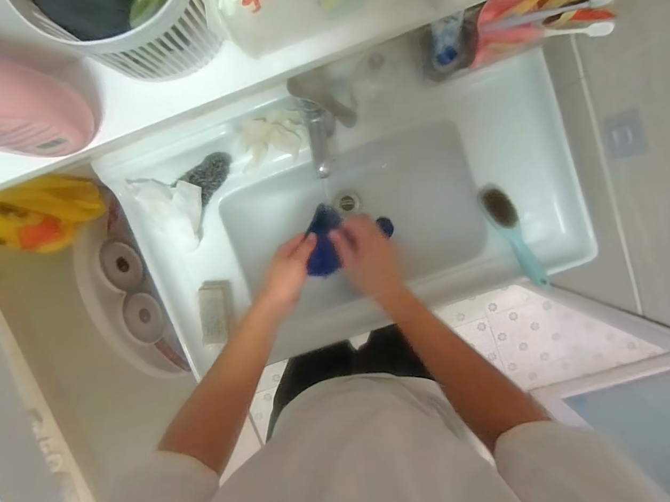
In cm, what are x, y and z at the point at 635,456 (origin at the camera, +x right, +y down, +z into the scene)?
(102.9, 70.5, 113.1)

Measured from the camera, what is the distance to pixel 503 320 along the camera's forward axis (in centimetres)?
141.7

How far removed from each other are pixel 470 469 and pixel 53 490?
31.46 inches

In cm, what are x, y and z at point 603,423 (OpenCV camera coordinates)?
(99.1, 63.8, 121.9)

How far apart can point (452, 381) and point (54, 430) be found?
2.570 feet

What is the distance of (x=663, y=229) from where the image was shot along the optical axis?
0.48 meters

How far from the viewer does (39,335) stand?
0.71m

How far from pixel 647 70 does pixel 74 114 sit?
2.167 feet

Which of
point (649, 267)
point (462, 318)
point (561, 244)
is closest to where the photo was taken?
point (649, 267)

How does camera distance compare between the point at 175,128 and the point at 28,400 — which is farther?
the point at 28,400

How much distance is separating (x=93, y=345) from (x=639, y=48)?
117.5 centimetres

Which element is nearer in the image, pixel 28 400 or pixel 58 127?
pixel 58 127

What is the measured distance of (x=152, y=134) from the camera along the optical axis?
56.1 cm

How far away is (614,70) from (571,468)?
531 mm

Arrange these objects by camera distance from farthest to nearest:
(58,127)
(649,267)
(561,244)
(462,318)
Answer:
(462,318), (561,244), (649,267), (58,127)

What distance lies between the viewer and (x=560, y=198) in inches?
23.59

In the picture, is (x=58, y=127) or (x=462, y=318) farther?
(x=462, y=318)

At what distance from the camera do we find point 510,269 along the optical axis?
621mm

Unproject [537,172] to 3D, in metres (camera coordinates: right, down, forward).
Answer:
(0.377, -0.146, 0.613)

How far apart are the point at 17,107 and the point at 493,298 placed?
1508 mm

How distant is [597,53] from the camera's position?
496 mm

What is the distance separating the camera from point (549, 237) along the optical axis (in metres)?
0.63

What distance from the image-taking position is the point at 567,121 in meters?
0.59
